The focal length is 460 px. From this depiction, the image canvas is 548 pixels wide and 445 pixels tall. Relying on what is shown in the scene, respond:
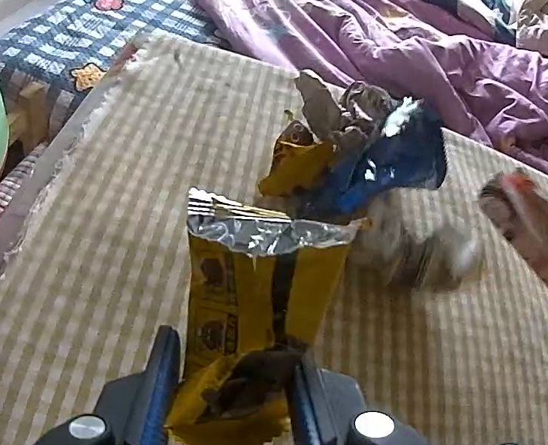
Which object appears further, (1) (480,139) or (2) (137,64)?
(1) (480,139)

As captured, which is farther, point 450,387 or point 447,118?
point 447,118

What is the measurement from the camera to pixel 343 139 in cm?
31.8

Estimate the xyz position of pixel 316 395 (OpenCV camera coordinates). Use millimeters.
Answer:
(9, 35, 89)

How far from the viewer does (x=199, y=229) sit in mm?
113

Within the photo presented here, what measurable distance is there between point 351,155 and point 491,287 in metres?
0.140

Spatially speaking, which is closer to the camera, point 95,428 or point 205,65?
point 95,428

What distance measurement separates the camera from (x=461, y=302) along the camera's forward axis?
281 millimetres

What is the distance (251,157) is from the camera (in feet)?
1.018

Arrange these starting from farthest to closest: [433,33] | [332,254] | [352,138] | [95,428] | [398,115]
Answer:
[433,33]
[352,138]
[398,115]
[332,254]
[95,428]

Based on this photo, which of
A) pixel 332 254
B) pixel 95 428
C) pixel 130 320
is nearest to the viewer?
pixel 95 428

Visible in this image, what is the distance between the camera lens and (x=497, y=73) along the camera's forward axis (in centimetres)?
111.8

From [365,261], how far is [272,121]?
0.134 metres

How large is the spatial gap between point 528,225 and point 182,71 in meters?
0.278

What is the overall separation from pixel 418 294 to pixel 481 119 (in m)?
0.935

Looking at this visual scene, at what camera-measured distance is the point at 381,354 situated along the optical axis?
0.786 feet

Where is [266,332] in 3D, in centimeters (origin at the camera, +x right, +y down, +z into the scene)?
(-0.1, 2.5, 10.6)

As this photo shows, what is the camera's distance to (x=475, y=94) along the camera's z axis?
106.1cm

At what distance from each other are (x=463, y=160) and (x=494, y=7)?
154.9cm

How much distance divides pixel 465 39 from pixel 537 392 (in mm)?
1105

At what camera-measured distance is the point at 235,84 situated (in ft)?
1.171

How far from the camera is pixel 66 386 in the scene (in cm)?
18.0

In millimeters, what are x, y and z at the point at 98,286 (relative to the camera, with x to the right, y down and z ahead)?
(-86, 32, 216)
